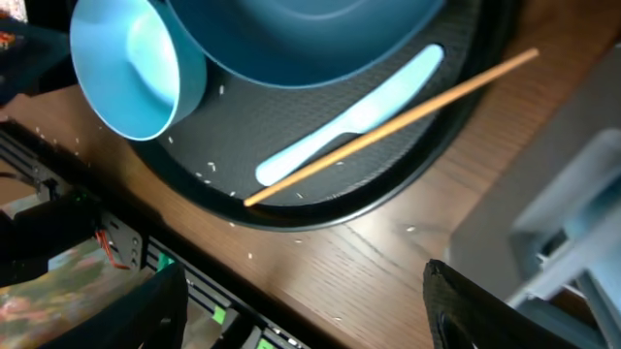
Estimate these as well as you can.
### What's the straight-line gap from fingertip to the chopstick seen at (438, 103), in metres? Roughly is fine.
0.14

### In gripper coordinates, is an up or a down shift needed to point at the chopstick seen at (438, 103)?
up

